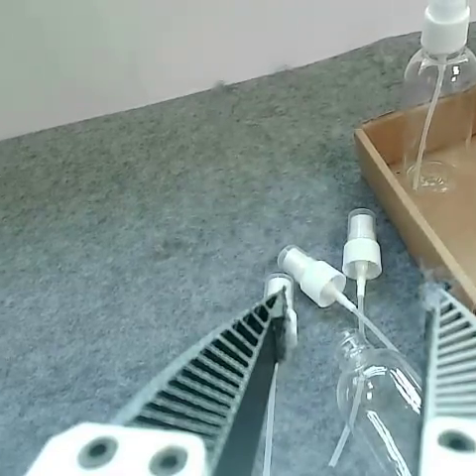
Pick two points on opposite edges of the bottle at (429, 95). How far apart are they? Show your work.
True span ~ 3.9 cm
Edge pixels: (403, 95), (474, 96)
Span in the image = sqrt((474 - 403)**2 + (96 - 95)**2) = 71 px
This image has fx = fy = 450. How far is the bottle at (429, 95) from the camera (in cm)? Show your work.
Distance from the camera = focal length * true span / span in the image = 450 * 3.9 / 71 = 24.7 cm
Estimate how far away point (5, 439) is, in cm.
24.7
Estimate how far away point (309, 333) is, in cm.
25.5
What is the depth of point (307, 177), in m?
0.340
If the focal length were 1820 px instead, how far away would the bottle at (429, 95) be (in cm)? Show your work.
Distance from the camera = focal length * true span / span in the image = 1820 * 3.9 / 71 = 100.0 cm
